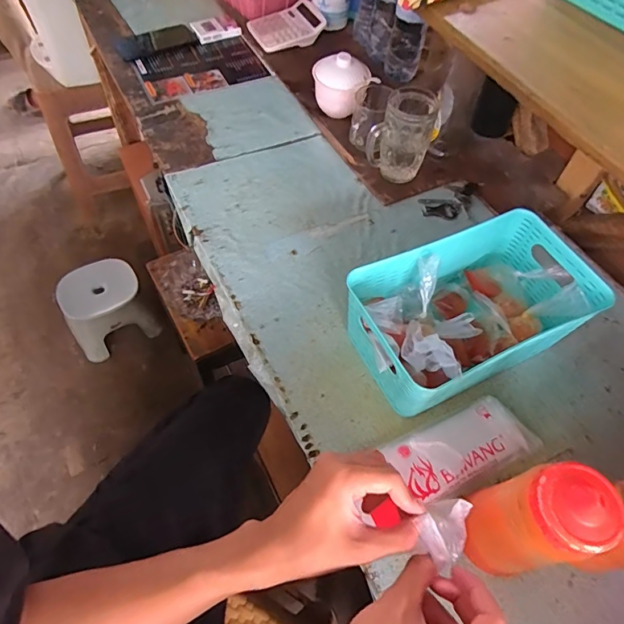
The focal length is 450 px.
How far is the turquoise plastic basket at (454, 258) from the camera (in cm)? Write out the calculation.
Endpoints: (360, 358), (573, 251)
Physical size ~ 29.5 cm
Size in the image = sqrt((573 - 360)**2 + (358 - 251)**2) = 238 px
Depth = focal length * physical size / size in the image = 450 * 29.5 / 238 = 55.8 cm
